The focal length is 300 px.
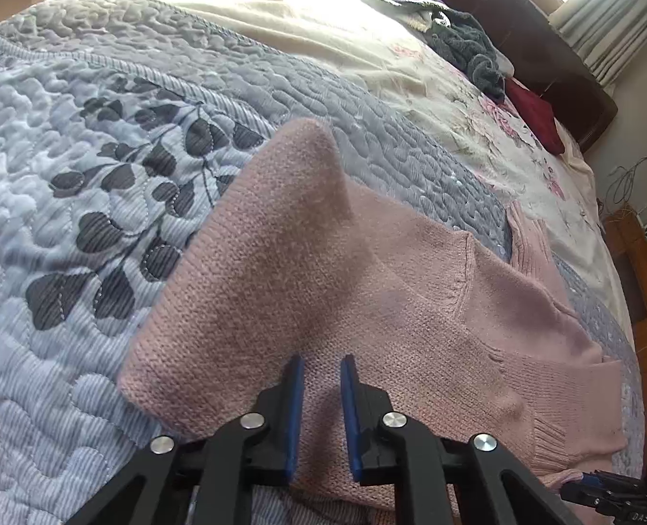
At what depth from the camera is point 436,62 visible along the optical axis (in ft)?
1.833

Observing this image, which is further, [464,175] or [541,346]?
[464,175]

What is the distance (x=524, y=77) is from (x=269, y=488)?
1736 millimetres

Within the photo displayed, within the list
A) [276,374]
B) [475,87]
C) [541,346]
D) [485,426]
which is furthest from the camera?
[475,87]

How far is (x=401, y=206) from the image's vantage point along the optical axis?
0.216 metres

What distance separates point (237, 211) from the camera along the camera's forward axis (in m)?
0.111

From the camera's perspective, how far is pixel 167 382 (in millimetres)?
77

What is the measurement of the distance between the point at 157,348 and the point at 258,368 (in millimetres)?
39

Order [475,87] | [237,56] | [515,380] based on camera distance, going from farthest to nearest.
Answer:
[475,87], [237,56], [515,380]

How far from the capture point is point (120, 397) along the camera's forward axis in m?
0.080

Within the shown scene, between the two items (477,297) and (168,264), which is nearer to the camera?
(168,264)

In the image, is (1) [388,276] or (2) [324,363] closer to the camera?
(2) [324,363]

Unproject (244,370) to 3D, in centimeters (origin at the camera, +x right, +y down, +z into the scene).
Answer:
(-2.8, 3.8, 9.9)

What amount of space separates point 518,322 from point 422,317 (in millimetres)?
160

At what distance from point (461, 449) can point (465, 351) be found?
0.114m

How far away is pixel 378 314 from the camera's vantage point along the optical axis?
153 mm

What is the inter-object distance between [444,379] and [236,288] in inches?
4.89

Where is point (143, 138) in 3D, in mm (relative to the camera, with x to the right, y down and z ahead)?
(-102, -74, 137)

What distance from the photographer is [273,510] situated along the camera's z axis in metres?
0.084

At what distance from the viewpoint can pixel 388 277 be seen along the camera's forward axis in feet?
0.567

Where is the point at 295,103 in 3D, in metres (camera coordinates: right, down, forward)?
(-0.021, -0.125, 0.209)

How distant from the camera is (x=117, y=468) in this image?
2.58 inches

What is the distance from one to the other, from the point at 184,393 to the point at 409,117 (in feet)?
1.147
